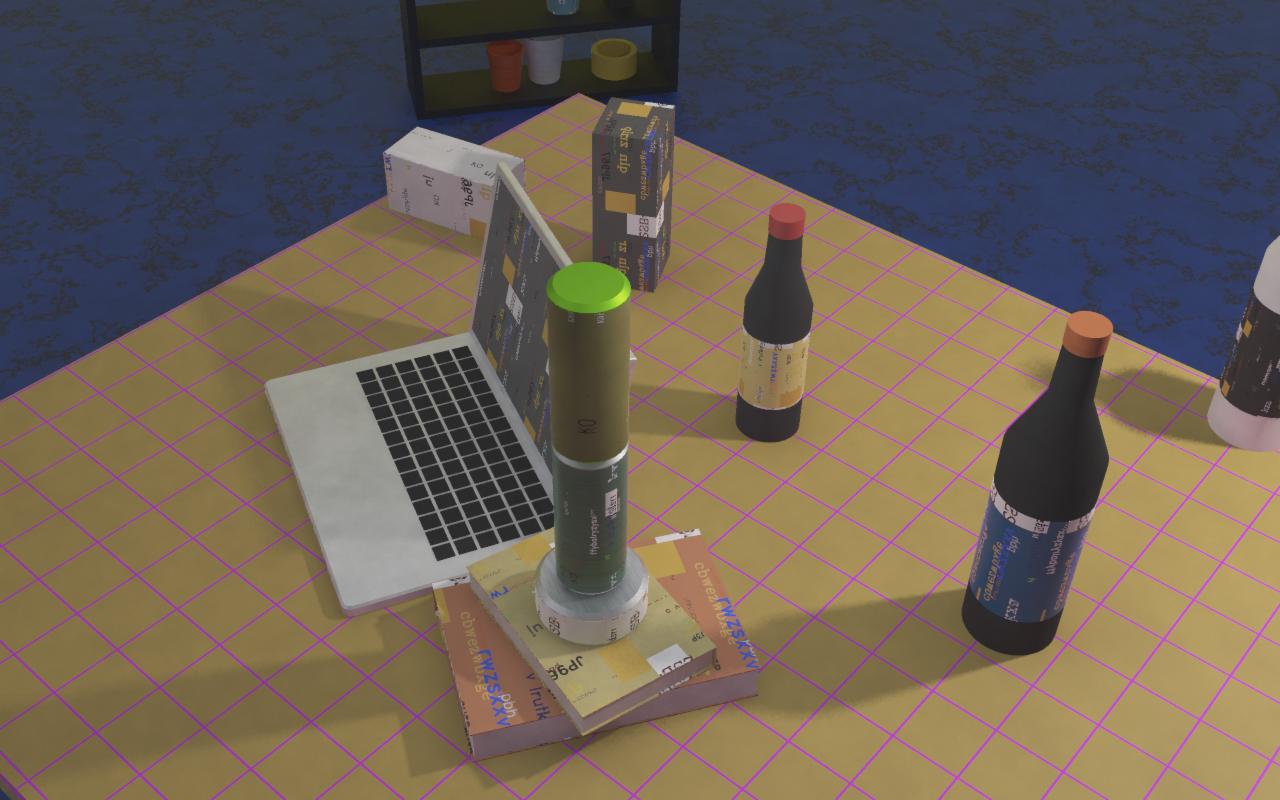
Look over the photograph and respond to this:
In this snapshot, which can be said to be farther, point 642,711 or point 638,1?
point 638,1

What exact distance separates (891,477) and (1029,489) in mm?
267

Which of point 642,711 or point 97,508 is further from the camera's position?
point 97,508

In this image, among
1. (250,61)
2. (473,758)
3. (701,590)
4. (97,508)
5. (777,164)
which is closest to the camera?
(473,758)

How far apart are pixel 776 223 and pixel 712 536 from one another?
0.271 meters

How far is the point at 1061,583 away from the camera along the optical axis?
1091 millimetres

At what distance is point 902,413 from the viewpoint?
135.8 cm

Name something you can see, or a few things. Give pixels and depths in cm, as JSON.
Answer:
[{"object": "box", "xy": [445, 179], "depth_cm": 153.9}]

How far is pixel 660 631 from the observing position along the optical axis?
3.542 feet

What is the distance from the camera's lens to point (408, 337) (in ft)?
4.705

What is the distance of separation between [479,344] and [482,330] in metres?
0.018

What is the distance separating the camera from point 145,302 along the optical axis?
246.4 cm

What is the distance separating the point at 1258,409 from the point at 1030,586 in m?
0.361

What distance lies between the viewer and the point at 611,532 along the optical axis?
1019 mm

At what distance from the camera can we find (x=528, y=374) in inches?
50.69

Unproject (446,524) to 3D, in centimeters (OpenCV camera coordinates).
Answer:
(-16.4, 10.6, 122.2)

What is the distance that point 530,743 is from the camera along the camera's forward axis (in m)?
1.062

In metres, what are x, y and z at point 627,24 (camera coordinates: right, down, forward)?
(-0.025, -0.763, 2.926)
